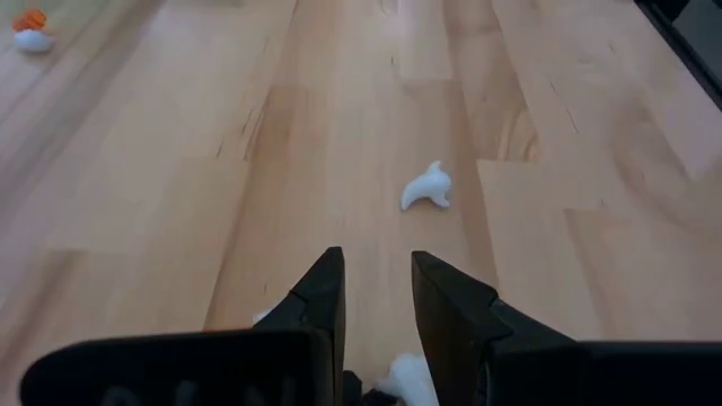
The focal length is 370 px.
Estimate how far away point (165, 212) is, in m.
0.197
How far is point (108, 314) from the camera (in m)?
0.165
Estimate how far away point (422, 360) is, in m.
0.154
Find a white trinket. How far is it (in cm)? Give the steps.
Pixel: (429, 187)
Opposite edges: (405, 186), (451, 183)
Size in the image = √((451 - 405)² + (186 - 183)²) = 46 px
Physical size ≈ 2.6 cm
Distance from the camera = focal length × physical size / size in the image = 370 × 2.6 / 46 = 20.9 cm
